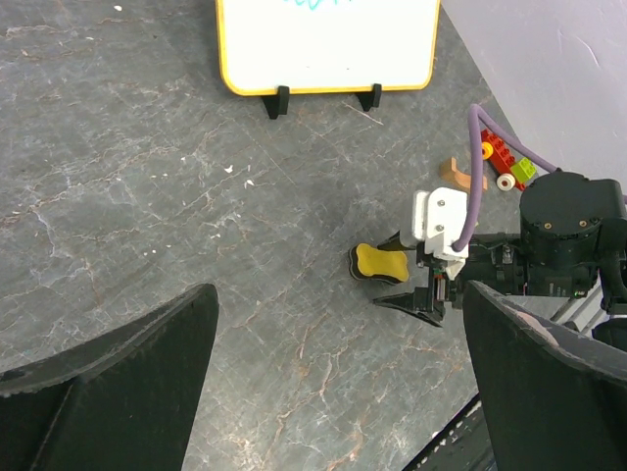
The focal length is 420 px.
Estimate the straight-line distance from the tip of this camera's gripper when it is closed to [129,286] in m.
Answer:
0.27

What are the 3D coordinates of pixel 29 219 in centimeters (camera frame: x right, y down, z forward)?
(-21.9, -1.2, 34.2)

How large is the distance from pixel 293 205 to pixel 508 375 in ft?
1.24

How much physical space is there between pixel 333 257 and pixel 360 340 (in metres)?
0.09

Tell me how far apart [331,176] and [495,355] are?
41.4cm

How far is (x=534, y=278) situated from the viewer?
0.34 meters

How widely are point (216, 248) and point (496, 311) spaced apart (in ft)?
1.07

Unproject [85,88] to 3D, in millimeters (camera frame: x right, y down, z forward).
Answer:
(-209, -135, 403)

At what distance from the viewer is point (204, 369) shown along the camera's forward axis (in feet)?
0.45

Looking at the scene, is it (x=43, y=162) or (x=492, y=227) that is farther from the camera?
(x=492, y=227)

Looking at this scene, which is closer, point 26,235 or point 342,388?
point 26,235

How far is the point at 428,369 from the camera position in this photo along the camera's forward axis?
1.565ft

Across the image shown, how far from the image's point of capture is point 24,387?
0.07 metres

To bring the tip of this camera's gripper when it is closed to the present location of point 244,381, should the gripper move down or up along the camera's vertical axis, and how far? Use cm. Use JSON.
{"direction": "down", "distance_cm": 10.8}

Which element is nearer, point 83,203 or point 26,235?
point 26,235

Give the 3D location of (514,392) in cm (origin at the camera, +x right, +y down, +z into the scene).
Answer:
(4.9, 3.9, 10.0)

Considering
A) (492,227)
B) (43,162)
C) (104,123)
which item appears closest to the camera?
(43,162)

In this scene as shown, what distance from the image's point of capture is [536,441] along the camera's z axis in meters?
0.09

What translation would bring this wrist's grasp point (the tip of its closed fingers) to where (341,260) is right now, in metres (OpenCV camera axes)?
(0.023, 0.009, 0.325)

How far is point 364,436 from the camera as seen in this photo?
409 mm

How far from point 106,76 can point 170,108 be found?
63mm

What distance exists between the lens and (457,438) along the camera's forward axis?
46.1 centimetres

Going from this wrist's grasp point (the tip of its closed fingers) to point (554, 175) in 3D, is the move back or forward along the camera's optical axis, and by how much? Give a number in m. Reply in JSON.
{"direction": "forward", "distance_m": 0.151}

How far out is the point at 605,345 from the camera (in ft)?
0.28

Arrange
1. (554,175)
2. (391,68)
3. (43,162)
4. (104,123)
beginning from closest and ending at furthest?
(554,175) < (43,162) < (104,123) < (391,68)

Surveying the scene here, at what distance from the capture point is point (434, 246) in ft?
1.01

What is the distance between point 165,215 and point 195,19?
253 millimetres
